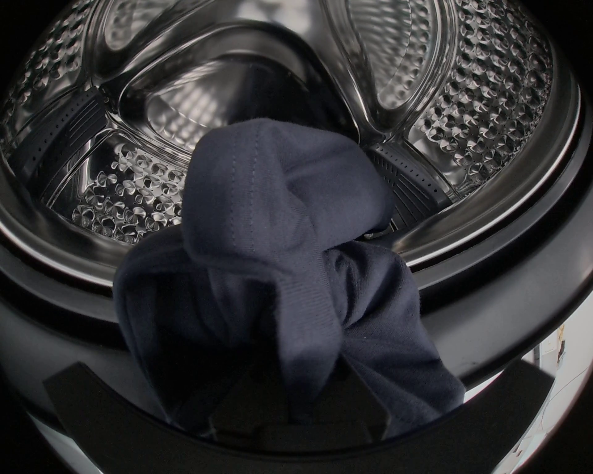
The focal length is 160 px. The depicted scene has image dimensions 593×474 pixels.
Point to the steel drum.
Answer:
(463, 92)

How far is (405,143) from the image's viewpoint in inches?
8.11

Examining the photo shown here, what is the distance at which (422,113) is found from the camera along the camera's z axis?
0.169 metres

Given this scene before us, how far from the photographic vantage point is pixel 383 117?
0.638 ft

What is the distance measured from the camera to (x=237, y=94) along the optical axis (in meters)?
0.151

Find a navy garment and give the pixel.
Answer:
(278, 203)

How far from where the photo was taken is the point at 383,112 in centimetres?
18.8

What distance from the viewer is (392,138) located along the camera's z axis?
0.214 metres

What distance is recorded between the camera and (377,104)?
0.579ft
